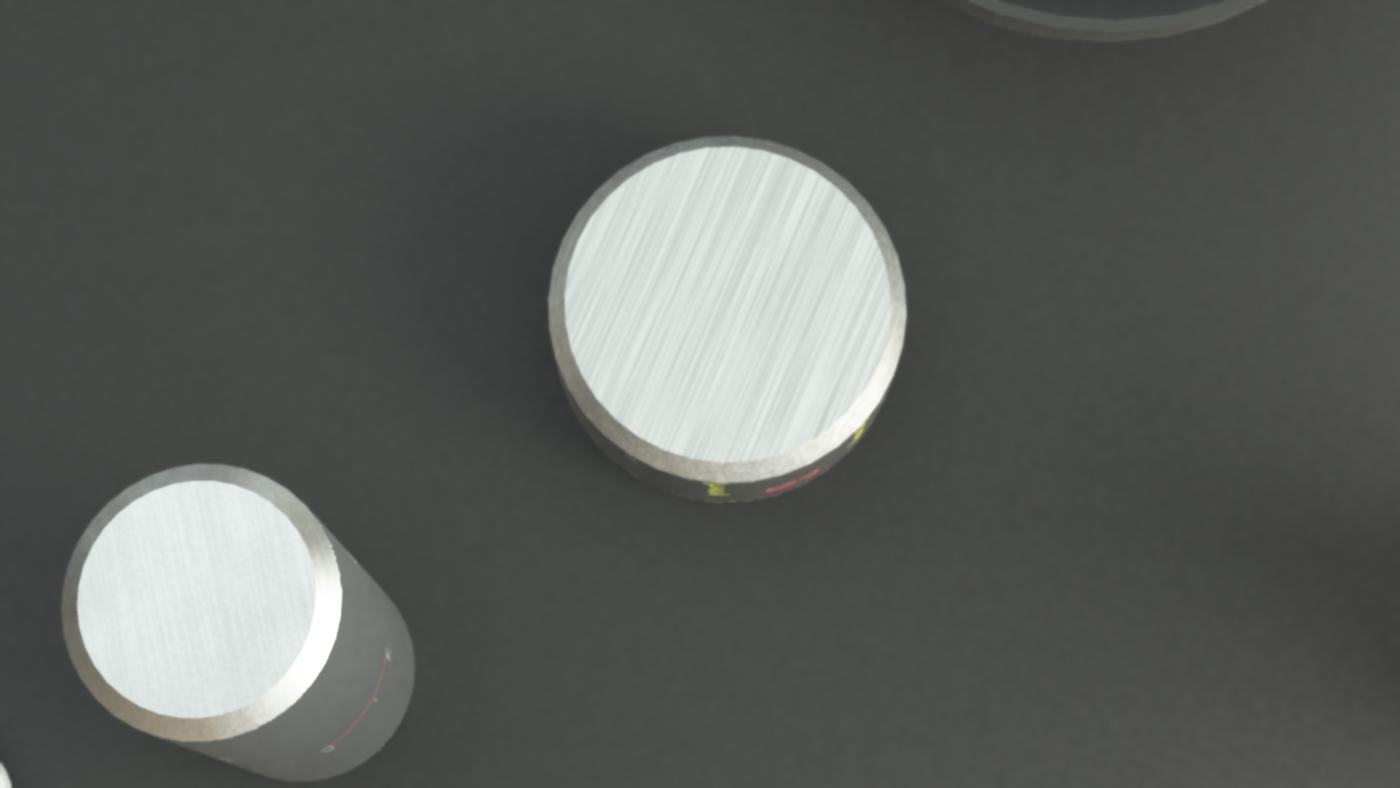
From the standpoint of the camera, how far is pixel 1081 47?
2.037ft

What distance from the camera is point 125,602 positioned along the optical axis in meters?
0.45

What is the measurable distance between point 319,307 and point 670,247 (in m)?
0.10

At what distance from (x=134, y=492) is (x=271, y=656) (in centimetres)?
4.2

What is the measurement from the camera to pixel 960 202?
0.61 meters

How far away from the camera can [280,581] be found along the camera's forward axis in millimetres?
455

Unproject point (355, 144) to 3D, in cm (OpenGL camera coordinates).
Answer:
(-8.8, 6.3, -61.4)

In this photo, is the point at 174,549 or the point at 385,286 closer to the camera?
the point at 174,549

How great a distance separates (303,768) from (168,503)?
0.10 m

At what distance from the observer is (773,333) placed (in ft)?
1.86

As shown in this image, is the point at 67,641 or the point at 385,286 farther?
the point at 385,286

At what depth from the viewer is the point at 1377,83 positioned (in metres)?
0.62

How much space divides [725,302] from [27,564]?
0.601 ft

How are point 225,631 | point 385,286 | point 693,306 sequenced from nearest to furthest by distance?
point 225,631, point 693,306, point 385,286

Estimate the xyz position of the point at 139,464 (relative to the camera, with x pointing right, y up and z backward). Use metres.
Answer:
(-0.138, -0.017, -0.596)

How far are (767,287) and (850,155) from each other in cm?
6.1

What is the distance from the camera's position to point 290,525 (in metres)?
0.46

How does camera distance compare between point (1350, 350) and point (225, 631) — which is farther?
point (1350, 350)

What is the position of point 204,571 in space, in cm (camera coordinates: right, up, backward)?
(-9.3, -3.3, -45.6)

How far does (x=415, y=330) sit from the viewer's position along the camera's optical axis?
1.982 ft

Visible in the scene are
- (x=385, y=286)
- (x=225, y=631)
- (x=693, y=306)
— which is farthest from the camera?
(x=385, y=286)

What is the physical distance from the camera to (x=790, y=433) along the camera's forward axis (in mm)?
563

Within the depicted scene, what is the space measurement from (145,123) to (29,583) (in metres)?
0.12
